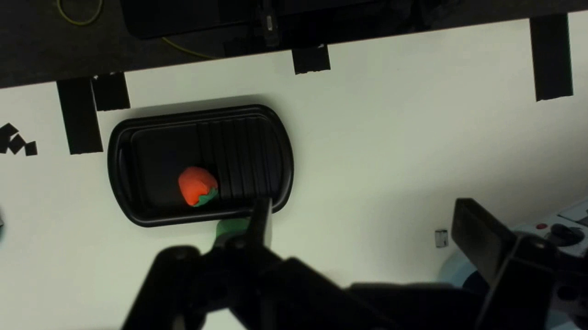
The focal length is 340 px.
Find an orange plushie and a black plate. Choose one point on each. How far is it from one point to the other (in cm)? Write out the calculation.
Orange plushie: pixel (199, 184), depth ≈ 44.9 cm
Black plate: pixel (231, 141), depth ≈ 47.7 cm
Gap across the image ≈ 7.1 cm
Depth gap = 47.7 - 44.9 = 2.8 cm
Total distance = √(gap across the image² + depth gap²) = √(7.1² + 2.8²) = 7.6 cm
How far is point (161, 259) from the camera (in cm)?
10.5
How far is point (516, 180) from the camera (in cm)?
48.2
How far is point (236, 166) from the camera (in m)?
0.482
